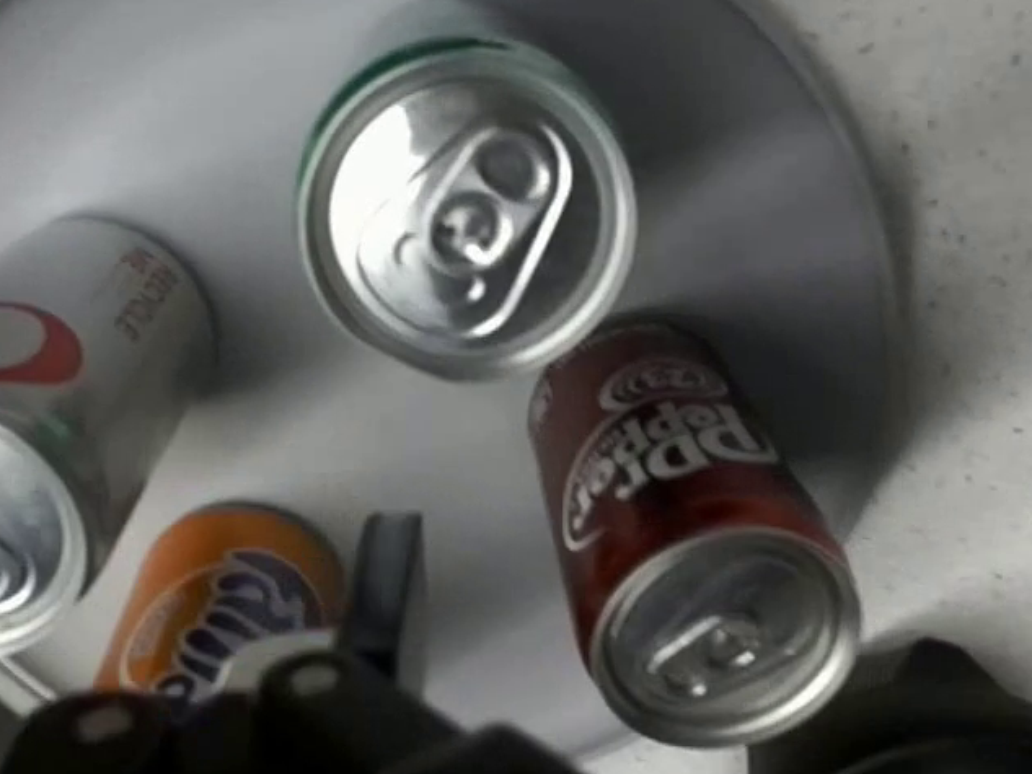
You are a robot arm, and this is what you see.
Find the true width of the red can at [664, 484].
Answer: 5.2 cm
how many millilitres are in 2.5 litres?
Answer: There are 2500 millilitres in 2.5 litres.
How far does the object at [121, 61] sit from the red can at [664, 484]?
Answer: 15.7 cm
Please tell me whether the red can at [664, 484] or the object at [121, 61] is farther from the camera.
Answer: The object at [121, 61]
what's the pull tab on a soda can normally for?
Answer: opening the can
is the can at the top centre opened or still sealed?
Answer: still sealed
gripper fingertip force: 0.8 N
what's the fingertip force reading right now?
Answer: 0.8 N
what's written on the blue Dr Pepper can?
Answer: The Dr Pepper can is dark red, not blue, and it has the Dr Pepper logo and a 23 on it.
